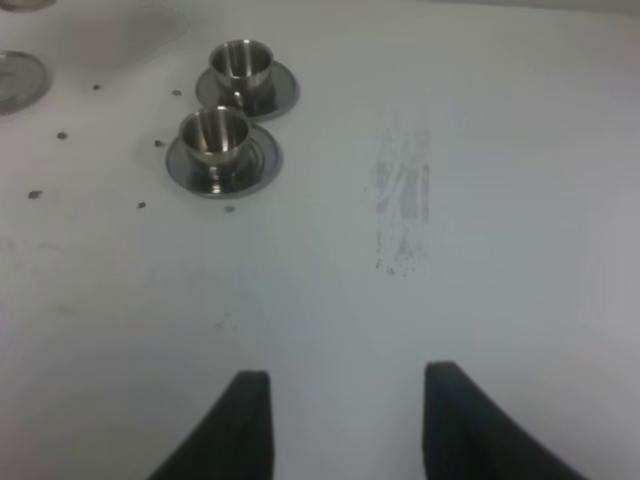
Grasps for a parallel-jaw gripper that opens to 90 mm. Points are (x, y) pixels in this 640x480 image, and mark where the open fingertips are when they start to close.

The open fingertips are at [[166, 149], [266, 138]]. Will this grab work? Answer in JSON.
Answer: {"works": true}

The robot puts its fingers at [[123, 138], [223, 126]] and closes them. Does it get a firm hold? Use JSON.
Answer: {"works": false, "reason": "slips"}

